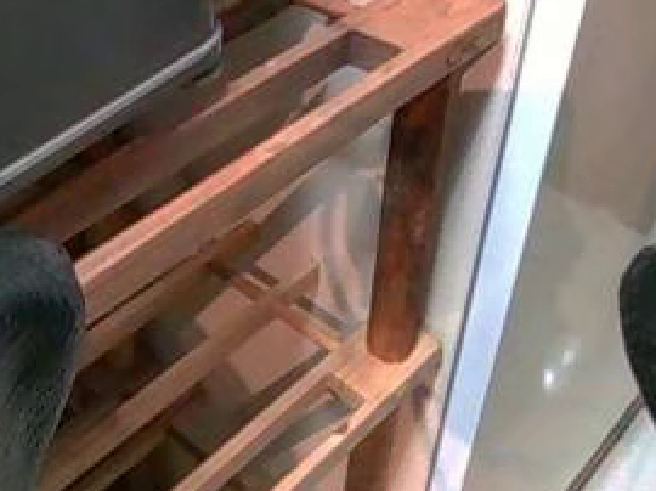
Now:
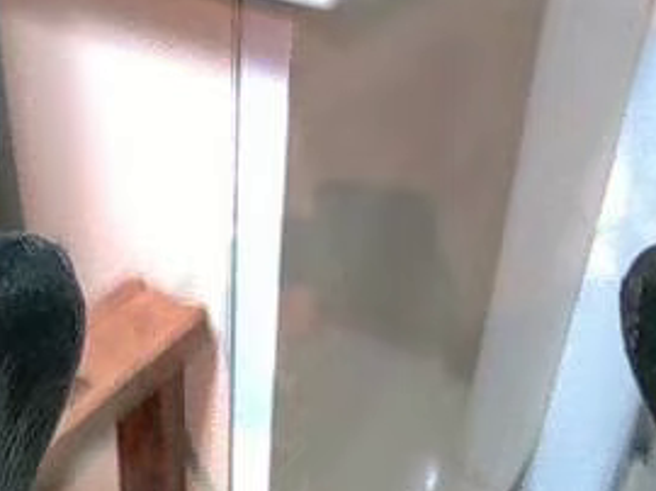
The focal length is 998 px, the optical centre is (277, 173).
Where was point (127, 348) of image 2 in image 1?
[429, 26]
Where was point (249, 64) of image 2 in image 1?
out of view
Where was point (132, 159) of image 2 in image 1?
out of view
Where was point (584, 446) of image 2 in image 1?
out of view
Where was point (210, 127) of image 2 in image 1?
out of view
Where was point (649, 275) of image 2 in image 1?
on the gripper
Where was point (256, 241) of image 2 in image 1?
out of view
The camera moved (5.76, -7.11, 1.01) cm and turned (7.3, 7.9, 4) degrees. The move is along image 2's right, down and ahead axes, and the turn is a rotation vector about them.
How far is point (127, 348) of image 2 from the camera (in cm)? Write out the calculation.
Same point in image 1: (429, 26)
Lens distortion: small
With the camera's turn undone = (429, 26) rotated by (-7.3, -7.9, -4) degrees = (283, 150)
Disparity in y = 150 - 348 = -198 px
Pixels from centre = 150 - 173 = -23 px
Depth = (focal length × move down - pixels from centre × move ahead) / disparity = (998 × (-7.11) - (-23) × 1.01) / (-198) = (-7095.78 - (-23.23)) / (-198) = -7072.55 / (-198) = 35.7 cm
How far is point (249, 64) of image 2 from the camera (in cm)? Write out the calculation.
Same point in image 1: out of view, so can't triangulate
Depth ≈ 32.2 cm
